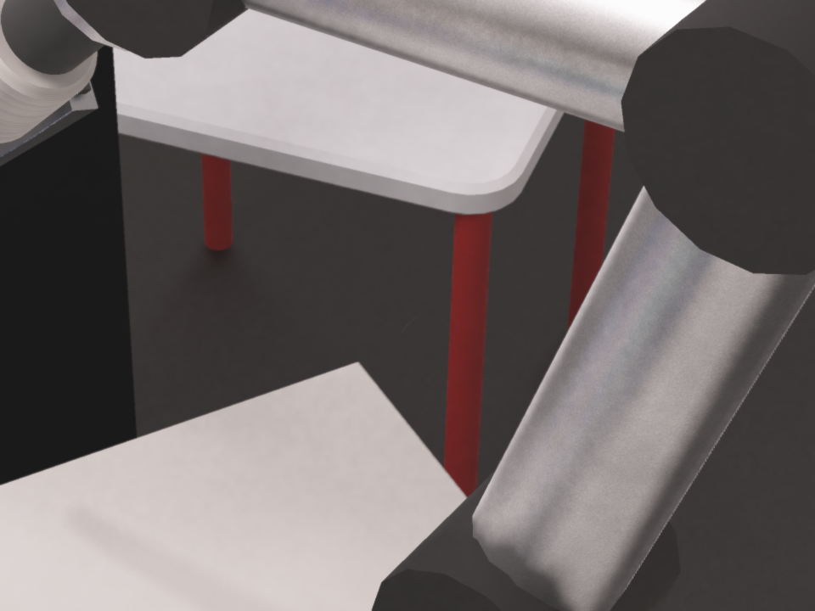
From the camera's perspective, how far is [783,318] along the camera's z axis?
92.2 centimetres

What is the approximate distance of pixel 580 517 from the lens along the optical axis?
101.0 cm

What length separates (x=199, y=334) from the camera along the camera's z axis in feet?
8.167

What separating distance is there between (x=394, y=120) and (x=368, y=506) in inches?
27.53

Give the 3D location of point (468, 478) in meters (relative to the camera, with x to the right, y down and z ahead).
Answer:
(0.050, 0.141, 2.120)

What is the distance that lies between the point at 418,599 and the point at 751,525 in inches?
50.15

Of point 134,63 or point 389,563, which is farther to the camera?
point 134,63

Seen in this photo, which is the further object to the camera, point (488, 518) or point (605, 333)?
point (488, 518)

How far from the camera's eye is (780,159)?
0.829m

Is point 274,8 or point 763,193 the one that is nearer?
point 763,193

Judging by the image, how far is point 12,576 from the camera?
128.6 centimetres

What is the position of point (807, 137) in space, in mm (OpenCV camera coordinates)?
(126, -53, 818)

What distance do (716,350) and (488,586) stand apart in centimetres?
17.5

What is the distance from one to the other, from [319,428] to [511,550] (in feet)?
1.119

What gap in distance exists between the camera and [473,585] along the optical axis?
3.442ft

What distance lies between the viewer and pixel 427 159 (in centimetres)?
194.8

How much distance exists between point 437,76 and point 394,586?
0.996m

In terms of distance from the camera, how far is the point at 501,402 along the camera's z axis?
2.425 m

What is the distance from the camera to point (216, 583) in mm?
1286

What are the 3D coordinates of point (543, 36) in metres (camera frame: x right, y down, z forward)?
(0.047, -0.093, 0.893)

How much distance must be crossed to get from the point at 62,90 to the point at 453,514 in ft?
0.816

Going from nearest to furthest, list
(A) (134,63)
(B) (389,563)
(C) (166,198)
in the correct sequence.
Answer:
(B) (389,563) < (A) (134,63) < (C) (166,198)

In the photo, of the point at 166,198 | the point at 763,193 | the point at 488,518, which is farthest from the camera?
the point at 166,198
